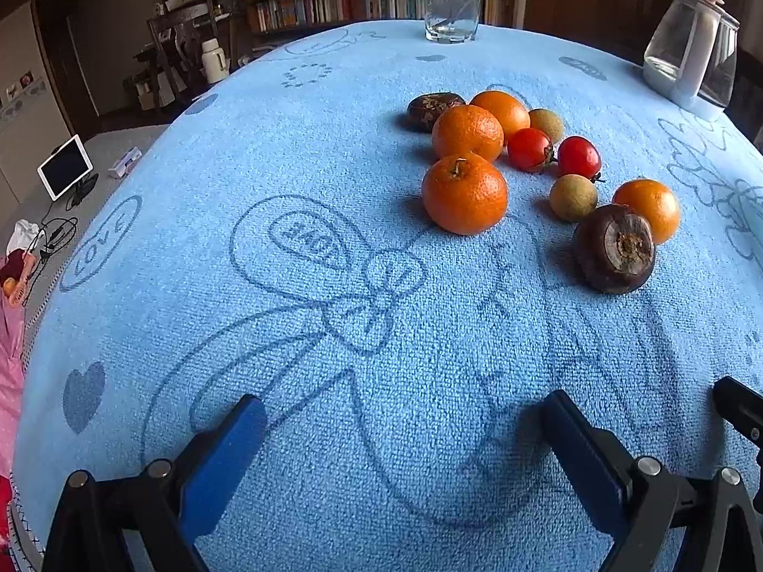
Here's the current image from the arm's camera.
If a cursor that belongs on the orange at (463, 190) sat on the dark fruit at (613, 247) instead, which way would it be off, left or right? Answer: Right.
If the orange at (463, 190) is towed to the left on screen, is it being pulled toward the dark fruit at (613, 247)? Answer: No.
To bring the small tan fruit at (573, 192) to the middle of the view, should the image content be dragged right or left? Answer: Left.
